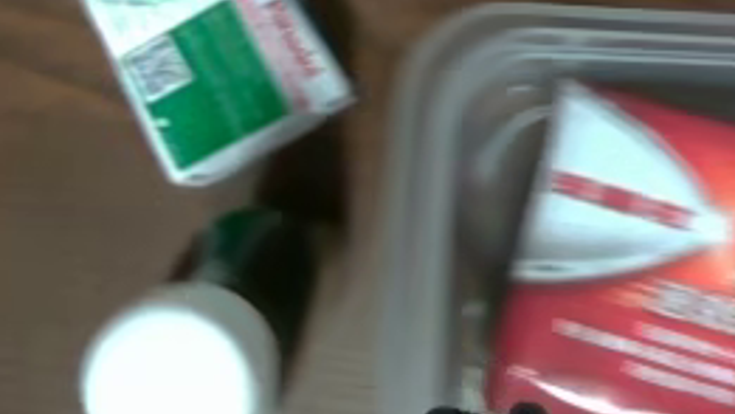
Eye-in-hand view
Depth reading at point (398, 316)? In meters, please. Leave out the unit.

0.269

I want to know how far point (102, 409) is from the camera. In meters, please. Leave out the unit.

0.162

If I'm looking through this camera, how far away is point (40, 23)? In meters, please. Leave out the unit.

0.272

